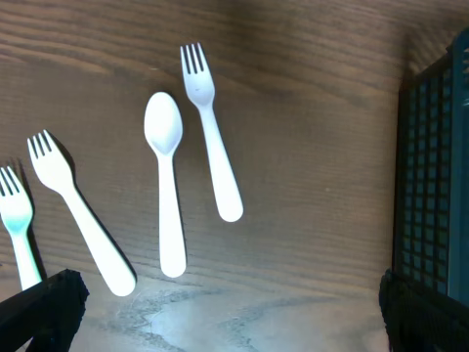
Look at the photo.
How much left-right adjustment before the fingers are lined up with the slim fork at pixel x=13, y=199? 7.2 inches to the left, more or less.
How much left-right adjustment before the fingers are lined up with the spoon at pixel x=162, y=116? 2.3 inches to the left, more or less.
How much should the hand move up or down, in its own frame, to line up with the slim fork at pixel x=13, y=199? For the arm to point straight at the slim fork at pixel x=13, y=199, its up/down shift in the end effector's frame is 2.5 inches down.
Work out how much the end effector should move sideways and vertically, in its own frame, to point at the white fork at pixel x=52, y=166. It's 5.9 inches to the left and 1.5 inches down in the gripper's frame.
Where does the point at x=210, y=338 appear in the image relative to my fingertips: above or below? The point at x=210, y=338 appears below the fingertips in the image.
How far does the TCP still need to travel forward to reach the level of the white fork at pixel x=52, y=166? That'd be 6.9 inches.
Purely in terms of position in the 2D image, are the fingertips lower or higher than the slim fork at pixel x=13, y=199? The fingertips are lower in the 2D image.
